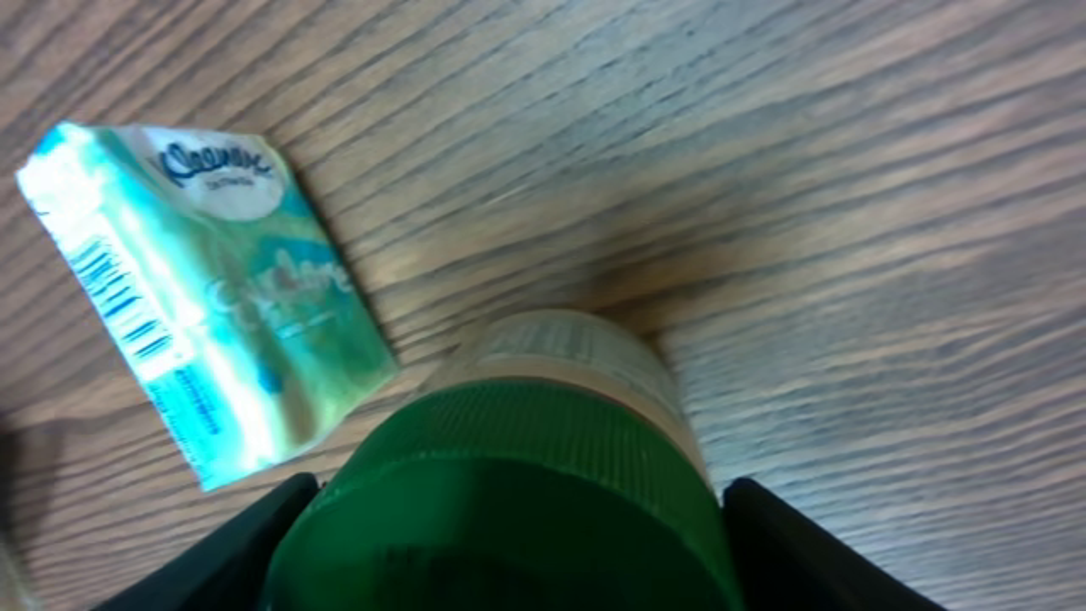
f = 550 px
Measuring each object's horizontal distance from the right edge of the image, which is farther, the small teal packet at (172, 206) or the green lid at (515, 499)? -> the small teal packet
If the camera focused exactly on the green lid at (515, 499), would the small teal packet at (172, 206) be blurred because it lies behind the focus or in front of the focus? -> behind the focus
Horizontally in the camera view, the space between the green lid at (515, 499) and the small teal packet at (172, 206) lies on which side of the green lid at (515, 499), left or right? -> left
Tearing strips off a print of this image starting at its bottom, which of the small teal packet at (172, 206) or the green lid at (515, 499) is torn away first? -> the green lid
